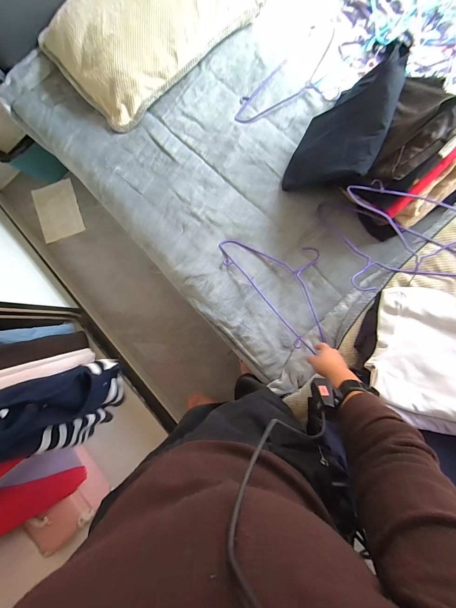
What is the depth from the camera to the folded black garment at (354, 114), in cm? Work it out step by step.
Edges: (398, 41), (315, 189)
True span across the view ≈ 46.3 cm
Apparent span = sqrt((398 - 315)^2 + (189 - 41)^2) = 170 px
Focal length ≈ 280 px
Depth = focal length * true span / apparent span = 280 * 46.3 / 170 = 76.3 cm
